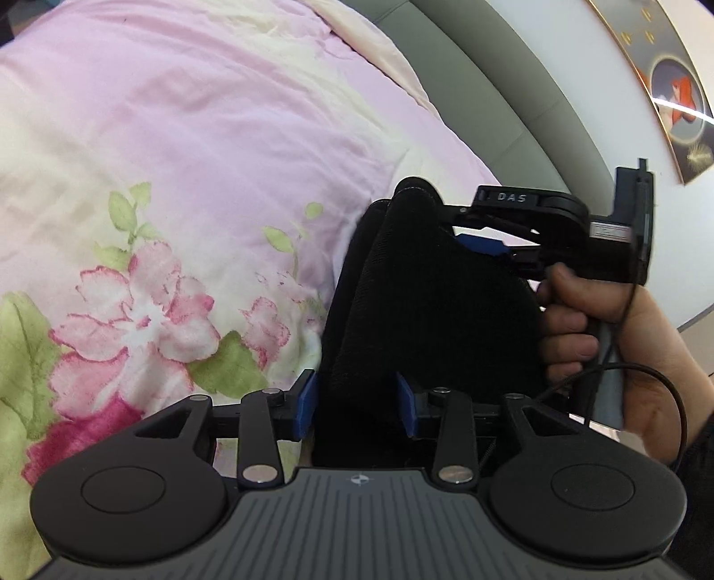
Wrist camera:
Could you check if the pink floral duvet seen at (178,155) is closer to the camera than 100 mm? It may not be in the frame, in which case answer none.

No.

